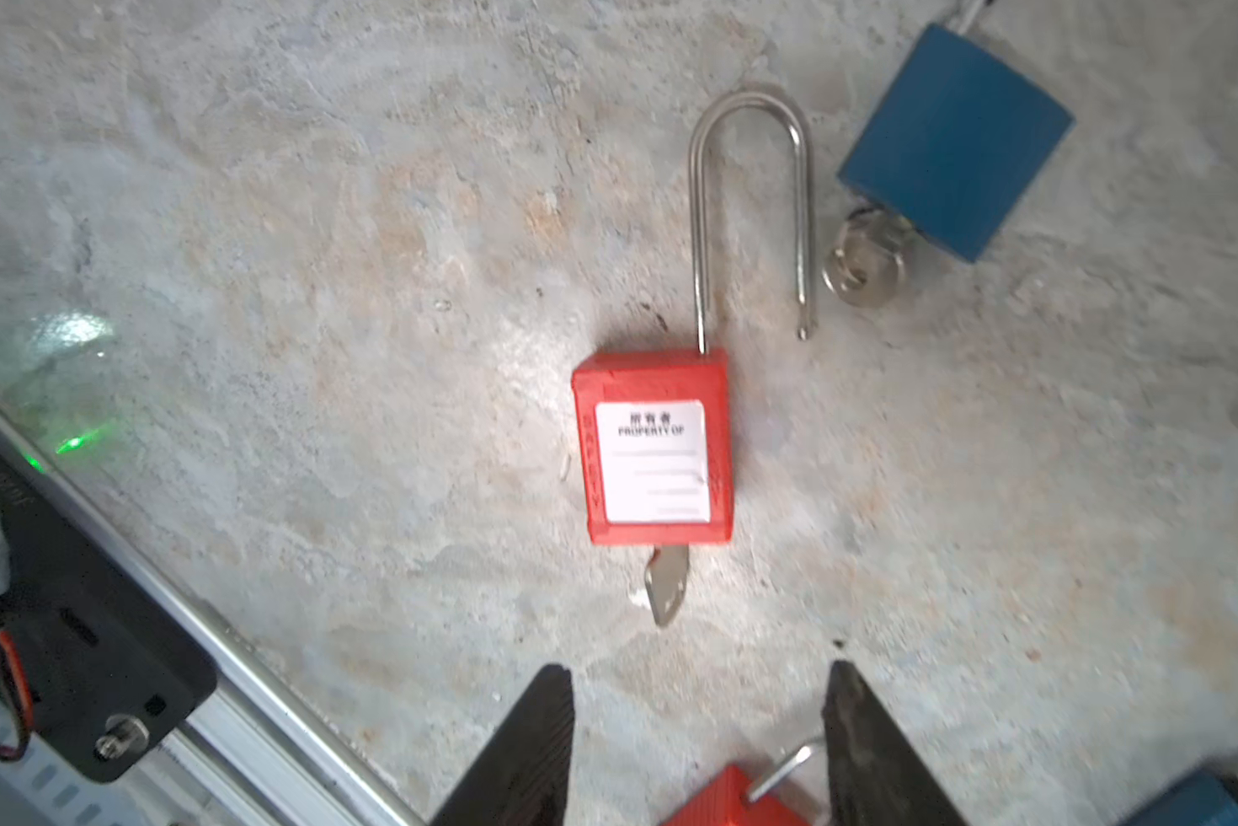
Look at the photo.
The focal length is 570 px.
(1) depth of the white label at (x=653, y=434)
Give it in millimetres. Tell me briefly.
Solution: The camera sees the white label at (x=653, y=434) at a depth of 143 millimetres.
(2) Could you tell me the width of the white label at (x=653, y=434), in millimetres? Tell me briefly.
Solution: For the white label at (x=653, y=434), the width is 28 millimetres.
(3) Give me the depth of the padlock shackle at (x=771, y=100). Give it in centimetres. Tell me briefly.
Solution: The camera is separated from the padlock shackle at (x=771, y=100) by 13.3 centimetres.
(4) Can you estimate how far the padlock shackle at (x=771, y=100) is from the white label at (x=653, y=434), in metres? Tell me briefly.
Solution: distance from the white label at (x=653, y=434) to the padlock shackle at (x=771, y=100) is roughly 0.080 metres
